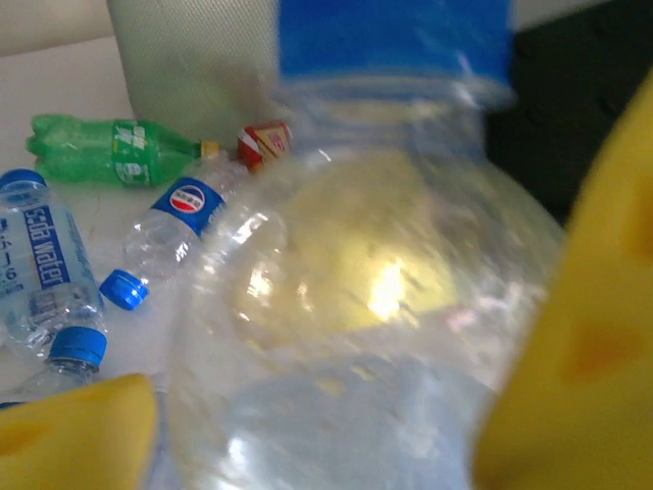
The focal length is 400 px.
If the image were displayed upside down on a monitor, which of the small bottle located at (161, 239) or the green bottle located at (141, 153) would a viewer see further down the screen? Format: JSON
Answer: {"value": "the green bottle"}
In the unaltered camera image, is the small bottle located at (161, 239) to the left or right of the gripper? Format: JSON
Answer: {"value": "left"}
